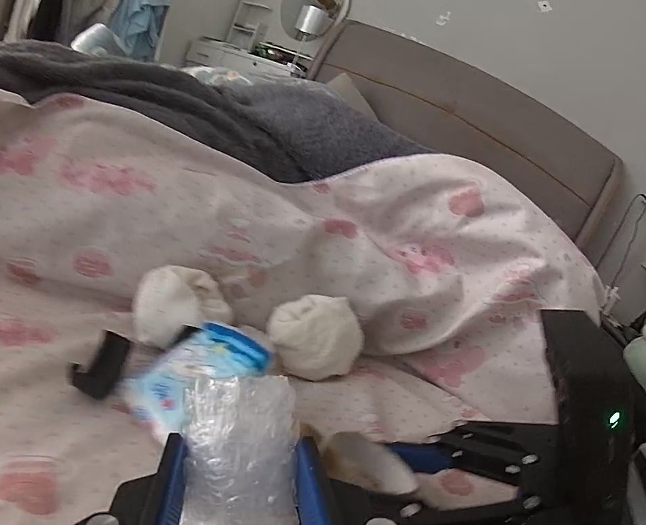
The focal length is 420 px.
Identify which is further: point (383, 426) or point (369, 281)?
point (369, 281)

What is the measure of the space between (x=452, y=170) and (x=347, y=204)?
0.362 ft

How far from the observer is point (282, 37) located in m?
2.253

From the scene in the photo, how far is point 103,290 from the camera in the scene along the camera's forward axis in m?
0.275

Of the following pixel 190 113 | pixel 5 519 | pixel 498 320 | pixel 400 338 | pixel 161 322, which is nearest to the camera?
pixel 5 519

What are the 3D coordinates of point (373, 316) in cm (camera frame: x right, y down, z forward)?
(4.3, 4.4, 35.1)

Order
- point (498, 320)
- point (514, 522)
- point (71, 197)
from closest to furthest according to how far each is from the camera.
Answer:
point (514, 522) < point (71, 197) < point (498, 320)

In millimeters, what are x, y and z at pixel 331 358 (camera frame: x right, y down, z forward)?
(7, 69, 300)

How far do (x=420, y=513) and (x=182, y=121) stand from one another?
1.253 ft

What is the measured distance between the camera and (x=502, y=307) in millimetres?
327

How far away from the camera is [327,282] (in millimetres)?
347

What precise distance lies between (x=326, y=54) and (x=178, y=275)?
208.0 cm

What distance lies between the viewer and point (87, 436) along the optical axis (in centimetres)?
17.0

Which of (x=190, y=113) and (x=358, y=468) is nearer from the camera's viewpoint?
(x=358, y=468)

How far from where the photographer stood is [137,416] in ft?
0.645

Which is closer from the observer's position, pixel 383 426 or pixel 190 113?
pixel 383 426

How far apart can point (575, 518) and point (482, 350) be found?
220mm

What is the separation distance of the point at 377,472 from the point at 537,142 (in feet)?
6.071

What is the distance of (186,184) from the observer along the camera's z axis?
31.5 cm

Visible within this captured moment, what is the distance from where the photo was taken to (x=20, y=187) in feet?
0.837

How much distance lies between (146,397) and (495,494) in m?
0.263

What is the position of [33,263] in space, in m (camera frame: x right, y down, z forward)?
(-0.209, -0.008, 0.254)

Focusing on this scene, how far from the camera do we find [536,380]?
310 mm
